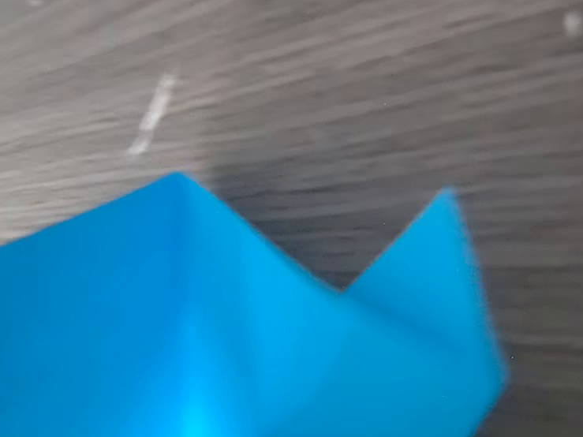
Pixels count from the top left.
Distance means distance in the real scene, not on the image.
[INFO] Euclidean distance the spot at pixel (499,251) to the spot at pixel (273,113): 4.6 cm
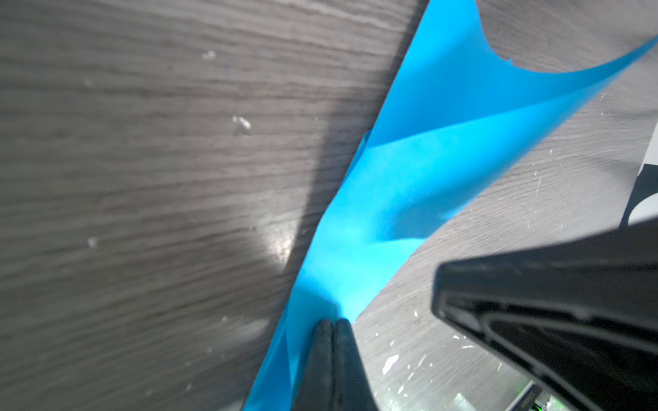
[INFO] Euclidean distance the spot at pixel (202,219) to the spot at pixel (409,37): 8.2 cm
